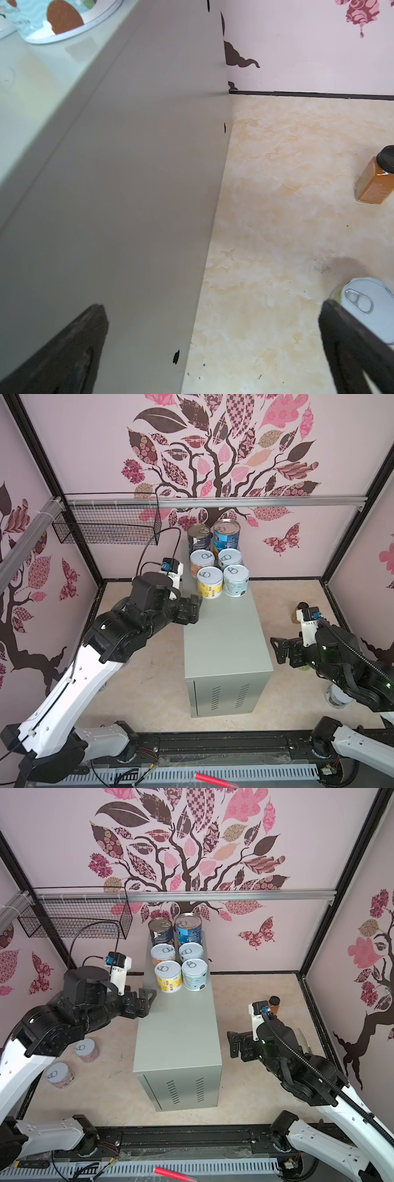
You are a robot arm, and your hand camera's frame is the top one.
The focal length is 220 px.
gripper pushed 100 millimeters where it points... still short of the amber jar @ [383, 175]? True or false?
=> True
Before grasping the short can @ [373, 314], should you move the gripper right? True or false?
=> True
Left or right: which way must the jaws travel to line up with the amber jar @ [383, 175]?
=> right
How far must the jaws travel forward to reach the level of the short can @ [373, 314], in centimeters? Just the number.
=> 11.8
